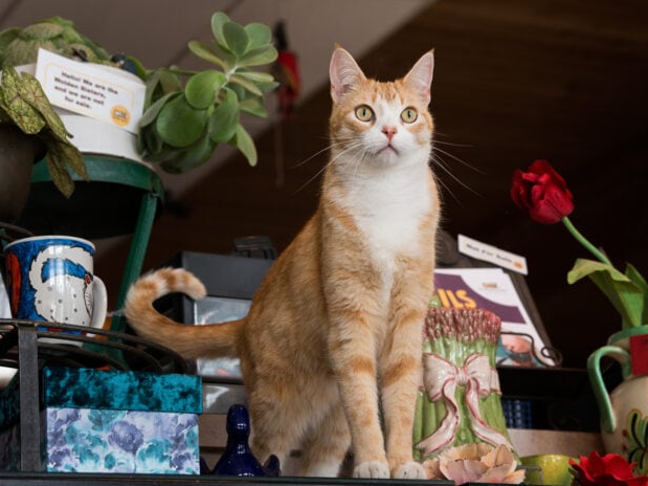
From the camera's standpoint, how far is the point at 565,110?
14.7ft

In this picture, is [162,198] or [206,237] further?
[206,237]

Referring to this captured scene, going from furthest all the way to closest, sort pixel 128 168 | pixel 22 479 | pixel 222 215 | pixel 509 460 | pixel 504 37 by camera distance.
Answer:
pixel 222 215 > pixel 504 37 > pixel 128 168 > pixel 509 460 > pixel 22 479

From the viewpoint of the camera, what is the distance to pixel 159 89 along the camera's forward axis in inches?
57.4

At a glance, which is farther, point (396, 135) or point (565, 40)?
point (565, 40)

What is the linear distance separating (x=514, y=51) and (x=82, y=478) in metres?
3.37

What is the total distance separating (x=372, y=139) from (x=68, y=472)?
0.54 metres

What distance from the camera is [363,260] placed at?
116 cm

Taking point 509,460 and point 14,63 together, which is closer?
point 509,460

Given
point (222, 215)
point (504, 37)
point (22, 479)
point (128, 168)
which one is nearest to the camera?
point (22, 479)

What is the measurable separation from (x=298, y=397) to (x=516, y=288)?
1.74 feet

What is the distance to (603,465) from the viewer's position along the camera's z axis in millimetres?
1076

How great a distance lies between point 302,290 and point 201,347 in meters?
0.15

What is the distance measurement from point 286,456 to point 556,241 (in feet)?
14.5

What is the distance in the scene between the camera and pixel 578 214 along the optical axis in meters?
5.11

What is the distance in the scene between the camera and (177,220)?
518 centimetres

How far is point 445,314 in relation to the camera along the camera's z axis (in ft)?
4.08

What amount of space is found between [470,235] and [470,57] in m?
1.53

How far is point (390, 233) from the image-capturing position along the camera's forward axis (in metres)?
1.18

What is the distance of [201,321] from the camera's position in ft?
4.64

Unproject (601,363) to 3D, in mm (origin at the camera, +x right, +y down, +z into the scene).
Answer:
(379, 165, 1552)

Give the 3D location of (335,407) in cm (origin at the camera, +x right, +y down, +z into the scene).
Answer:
(1, 18, 125)

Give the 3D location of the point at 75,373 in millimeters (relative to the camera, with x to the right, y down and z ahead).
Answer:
(-207, 109, 960)
